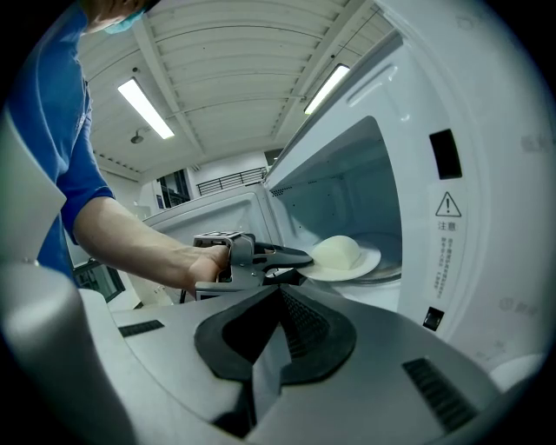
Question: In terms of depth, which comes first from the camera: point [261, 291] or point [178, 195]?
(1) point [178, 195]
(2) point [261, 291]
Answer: (2) point [261, 291]

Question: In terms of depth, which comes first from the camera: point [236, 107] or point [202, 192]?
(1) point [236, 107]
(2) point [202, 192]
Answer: (1) point [236, 107]

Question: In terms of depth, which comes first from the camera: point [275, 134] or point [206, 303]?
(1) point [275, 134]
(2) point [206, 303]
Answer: (2) point [206, 303]

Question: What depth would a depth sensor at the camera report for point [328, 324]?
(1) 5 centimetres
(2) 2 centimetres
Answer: (1) 5 centimetres

